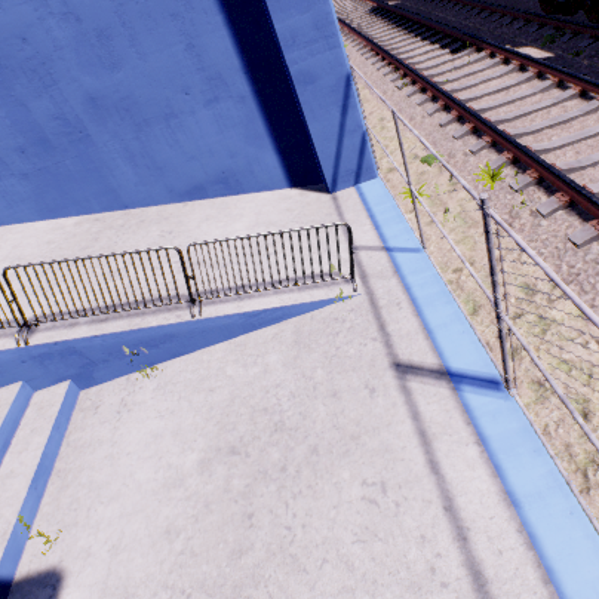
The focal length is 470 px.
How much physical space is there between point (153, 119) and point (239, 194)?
78.8 inches

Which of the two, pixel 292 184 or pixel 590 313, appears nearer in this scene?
pixel 590 313

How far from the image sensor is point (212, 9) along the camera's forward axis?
6951 mm

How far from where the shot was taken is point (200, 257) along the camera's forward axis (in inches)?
289

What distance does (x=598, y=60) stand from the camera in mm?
9228

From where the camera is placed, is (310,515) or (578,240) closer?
(310,515)

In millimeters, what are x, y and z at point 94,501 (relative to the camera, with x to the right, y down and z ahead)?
(-2074, 2017, 5298)

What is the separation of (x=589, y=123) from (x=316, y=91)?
462 cm

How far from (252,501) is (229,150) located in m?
5.93

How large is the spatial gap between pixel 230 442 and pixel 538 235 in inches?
178

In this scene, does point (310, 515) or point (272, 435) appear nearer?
point (310, 515)

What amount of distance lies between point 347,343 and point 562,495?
8.61 ft

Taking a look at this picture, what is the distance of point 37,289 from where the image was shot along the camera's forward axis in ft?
23.3

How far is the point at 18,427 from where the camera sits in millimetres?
6203

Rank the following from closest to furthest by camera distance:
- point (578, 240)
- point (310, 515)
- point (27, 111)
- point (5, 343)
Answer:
point (310, 515), point (578, 240), point (5, 343), point (27, 111)

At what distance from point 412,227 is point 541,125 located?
10.9ft

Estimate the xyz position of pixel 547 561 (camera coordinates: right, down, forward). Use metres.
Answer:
(1.77, 1.82, 3.51)

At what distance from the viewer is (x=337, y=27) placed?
6.83 metres

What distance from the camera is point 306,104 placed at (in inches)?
296

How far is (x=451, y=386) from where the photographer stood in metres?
4.79

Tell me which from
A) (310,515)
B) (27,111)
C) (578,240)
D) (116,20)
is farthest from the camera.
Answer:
(27,111)

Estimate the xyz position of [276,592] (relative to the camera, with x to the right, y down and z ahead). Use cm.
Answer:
(-16, 224, 403)

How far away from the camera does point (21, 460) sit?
227 inches
